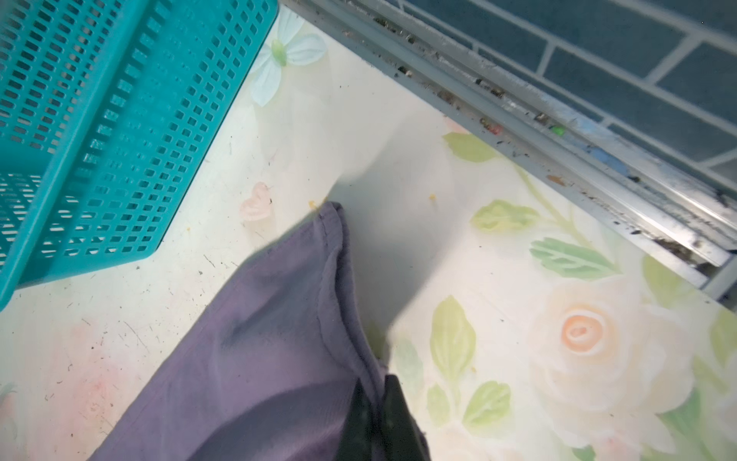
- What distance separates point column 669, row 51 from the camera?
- 14.0 centimetres
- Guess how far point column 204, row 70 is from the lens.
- 22.2 centimetres
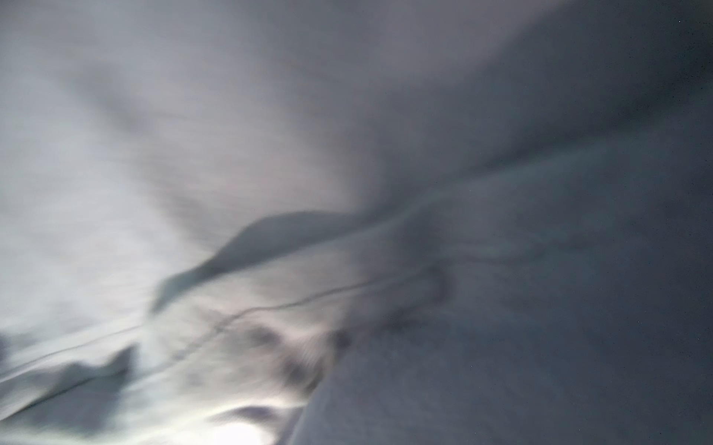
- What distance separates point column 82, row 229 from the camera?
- 8.2 centimetres
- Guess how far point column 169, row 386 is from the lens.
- 8.9 centimetres
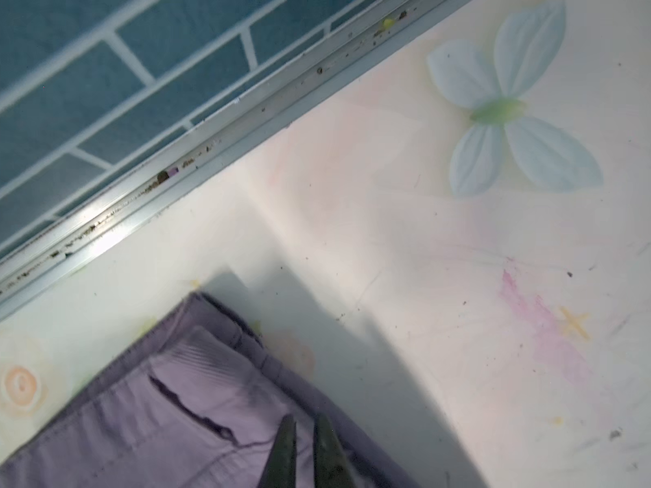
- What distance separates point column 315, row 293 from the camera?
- 16.5 centimetres
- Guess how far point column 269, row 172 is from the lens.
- 16.7 centimetres
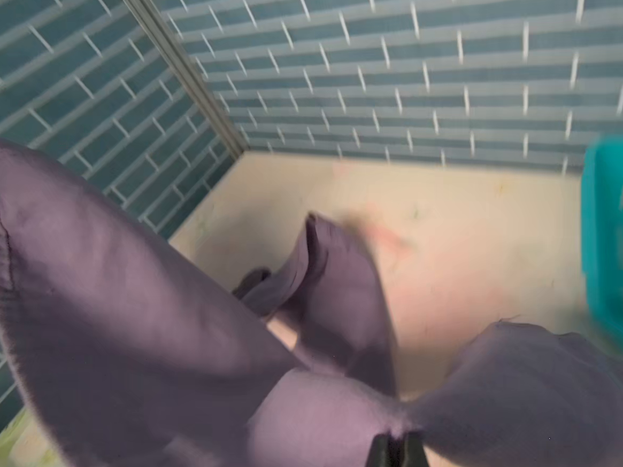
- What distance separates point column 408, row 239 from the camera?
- 57.6 centimetres
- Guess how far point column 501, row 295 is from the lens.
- 44.4 centimetres
